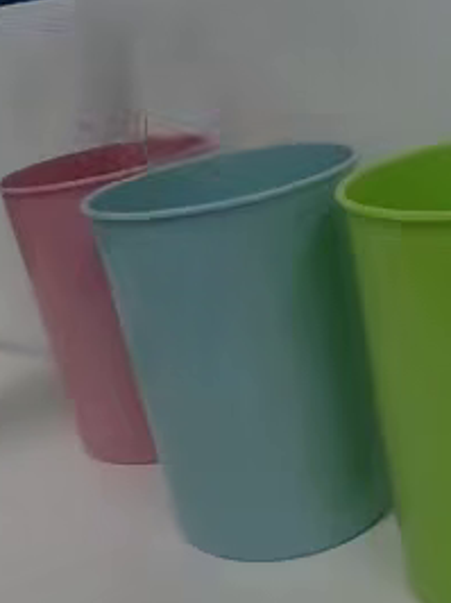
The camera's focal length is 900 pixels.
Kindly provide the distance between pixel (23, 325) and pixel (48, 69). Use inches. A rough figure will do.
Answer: 11 inches
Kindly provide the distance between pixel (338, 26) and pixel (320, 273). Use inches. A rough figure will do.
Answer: 8 inches
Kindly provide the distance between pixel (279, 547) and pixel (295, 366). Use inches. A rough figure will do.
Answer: 5 inches
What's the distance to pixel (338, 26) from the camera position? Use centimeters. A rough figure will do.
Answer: 58 centimeters
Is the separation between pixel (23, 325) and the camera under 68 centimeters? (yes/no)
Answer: no
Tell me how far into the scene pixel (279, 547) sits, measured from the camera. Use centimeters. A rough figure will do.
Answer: 51 centimeters
